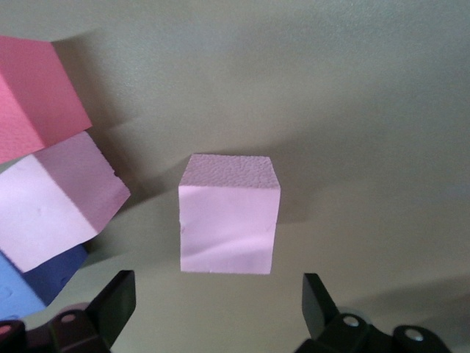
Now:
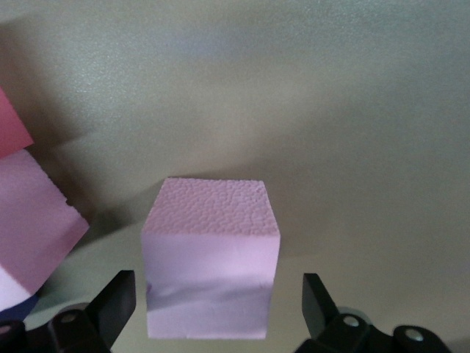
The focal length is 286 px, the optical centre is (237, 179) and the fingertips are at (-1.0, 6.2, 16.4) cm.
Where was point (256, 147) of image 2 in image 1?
[264, 130]
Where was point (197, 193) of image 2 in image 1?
[218, 164]
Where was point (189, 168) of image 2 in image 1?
[211, 147]
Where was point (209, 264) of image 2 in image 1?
[227, 211]
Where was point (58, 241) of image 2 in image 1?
[110, 201]
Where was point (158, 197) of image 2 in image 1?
[188, 165]
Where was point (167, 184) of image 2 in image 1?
[194, 158]
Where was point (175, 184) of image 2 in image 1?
[200, 157]
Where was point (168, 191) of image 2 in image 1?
[195, 162]
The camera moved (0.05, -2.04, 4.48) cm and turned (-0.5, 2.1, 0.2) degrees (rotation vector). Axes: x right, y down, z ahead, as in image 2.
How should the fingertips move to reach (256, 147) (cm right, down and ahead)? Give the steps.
Same point in image 1: (264, 130)
Lens distortion: small
With the camera's turn undone = (264, 130) rotated by (0.5, -2.1, -0.2) degrees = (253, 127)
Shift in y = 127 - 147 = -20 px
Pixels from centre = 127 - 179 = -52 px
Depth = (focal length * move down - pixels from centre * move ahead) / shift = (286 * (-2.04) - (-52) * 4.48) / (-20) = (-583.44 - (-232.96)) / (-20) = -350.48 / (-20) = 17.5 cm
Right of the camera = (x - centre x) * depth / focal length = (256 - 237) * 17.5 / 286 = 1.2 cm
Down from the camera = (y - centre y) * depth / focal length = (147 - 179) * 17.5 / 286 = -2.0 cm
Offset = (right, down, depth) - fingertips = (1.2, -2.0, 17.5) - (-1.0, 6.2, 16.4) = (2.2, -8.2, 1.1) cm
Between the fingers? no
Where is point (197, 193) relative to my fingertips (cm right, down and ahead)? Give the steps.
Same point in image 1: (218, 164)
Lens distortion: small
With the camera's turn undone = (218, 164) rotated by (0.5, -2.1, -0.2) degrees = (207, 162)
Shift in y = 162 - 193 = -31 px
Pixels from centre = 162 - 179 = -17 px
Depth = (focal length * move down - pixels from centre * move ahead) / shift = (286 * (-2.04) - (-17) * 4.48) / (-31) = (-583.44 - (-76.16)) / (-31) = -507.28 / (-31) = 16.4 cm
Right of the camera = (x - centre x) * depth / focal length = (197 - 237) * 16.4 / 286 = -2.3 cm
Down from the camera = (y - centre y) * depth / focal length = (193 - 179) * 16.4 / 286 = 0.8 cm
Offset = (right, down, depth) - fingertips = (-2.3, 0.8, 16.4) - (-1.0, 6.2, 16.4) = (-1.3, -5.4, 0.0) cm
Between the fingers? no
